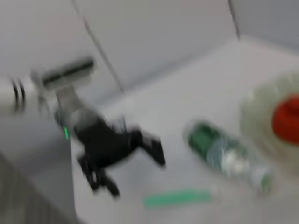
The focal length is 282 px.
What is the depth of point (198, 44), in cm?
89.0
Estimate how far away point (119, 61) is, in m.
0.852
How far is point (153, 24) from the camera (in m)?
0.828
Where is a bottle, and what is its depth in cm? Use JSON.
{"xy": [224, 156], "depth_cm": 46.2}
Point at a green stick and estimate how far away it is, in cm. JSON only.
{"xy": [177, 198], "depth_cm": 47.1}
